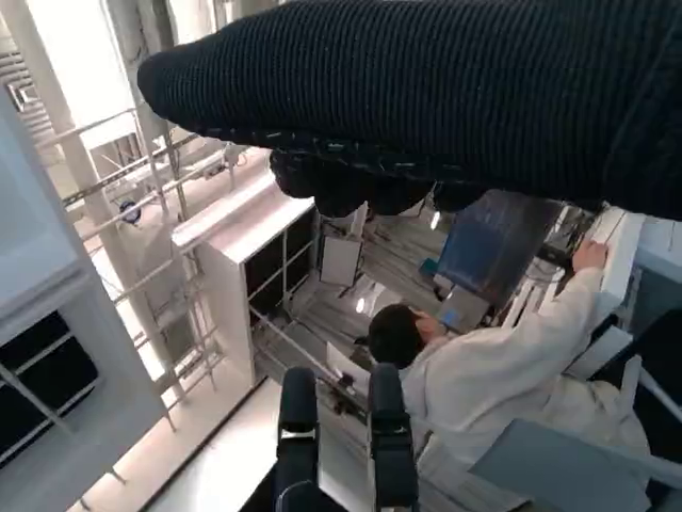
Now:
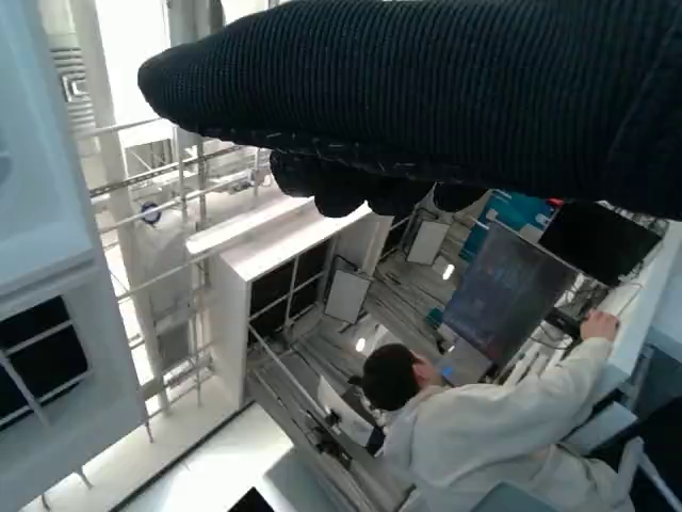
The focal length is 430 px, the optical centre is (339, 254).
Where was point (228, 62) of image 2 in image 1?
on the gripper
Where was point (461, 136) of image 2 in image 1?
on the gripper
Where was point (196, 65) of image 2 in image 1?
on the gripper
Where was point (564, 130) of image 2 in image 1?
on the gripper
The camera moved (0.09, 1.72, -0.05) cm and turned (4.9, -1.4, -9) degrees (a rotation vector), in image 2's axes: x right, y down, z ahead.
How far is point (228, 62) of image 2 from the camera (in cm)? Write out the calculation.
Same point in image 1: it moves with the camera, so can't triangulate
Estimated depth ≈ 7.3 cm
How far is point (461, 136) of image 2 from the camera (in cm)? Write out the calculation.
Same point in image 1: it moves with the camera, so can't triangulate
Estimated depth ≈ 6.0 cm
